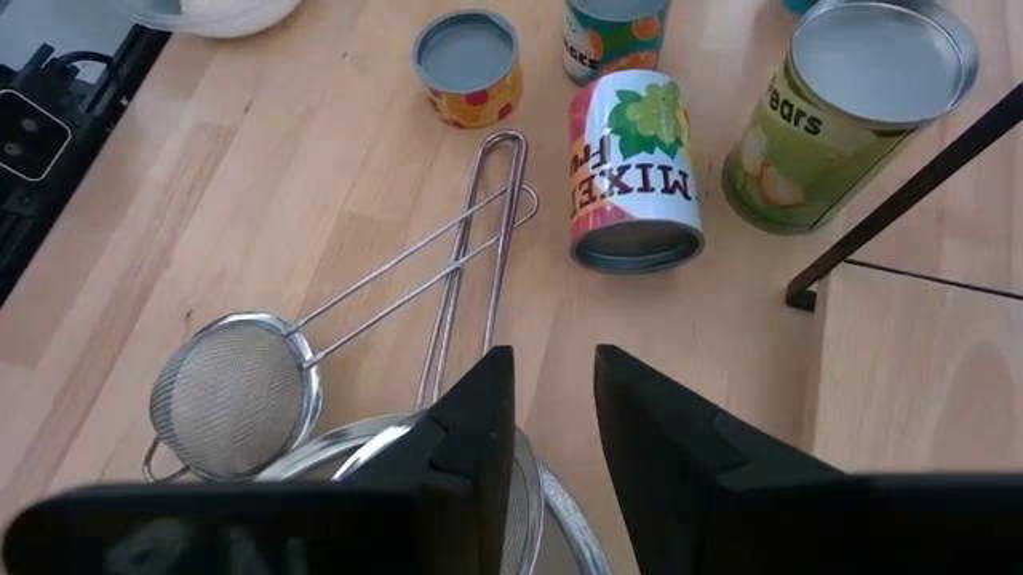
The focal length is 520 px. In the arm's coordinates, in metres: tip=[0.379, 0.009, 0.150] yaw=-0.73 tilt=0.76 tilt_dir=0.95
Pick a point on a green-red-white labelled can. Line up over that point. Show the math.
Green-red-white labelled can: pixel (636, 226)
Going straight down, the gripper lands at: (563, 449)
Error right in the image ≈ 0.036 m
Error up in the image ≈ 0.091 m
Image right, in the arm's axes = (cos(yaw), sin(yaw)) = (cos(-0.73), sin(-0.73)) = (0.745, -0.667)
Image up, in the arm's axes = (-sin(yaw), cos(yaw)) = (0.667, 0.745)
Move = error right × image right + error up × image up = 0.036 × (0.745, -0.667) + 0.091 × (0.667, 0.745) = (0.088, 0.044) m
New position = tip + move = (0.379, 0.009) + (0.088, 0.044) = (0.467, 0.053) m
Length of the move = √(0.088² + 0.044²) = 0.098 m
Lined up already (within 0.02 m)? 0.098 ≥ 0.02, so no
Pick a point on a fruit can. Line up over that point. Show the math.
Fruit can: pixel (613, 40)
Going straight down, the gripper lands at: (563, 449)
Error right in the image ≈ 0.034 m
Error up in the image ≈ 0.212 m
Image right, in the arm's axes = (cos(yaw), sin(yaw)) = (cos(-0.73), sin(-0.73)) = (0.745, -0.667)
Image up, in the arm's axes = (-sin(yaw), cos(yaw)) = (0.667, 0.745)
Move = error right × image right + error up × image up = 0.034 × (0.745, -0.667) + 0.212 × (0.667, 0.745) = (0.167, 0.135) m
New position = tip + move = (0.379, 0.009) + (0.167, 0.135) = (0.546, 0.144) m
Length of the move = √(0.167² + 0.135²) = 0.215 m
Lined up already (within 0.02 m)? 0.215 ≥ 0.02, so no
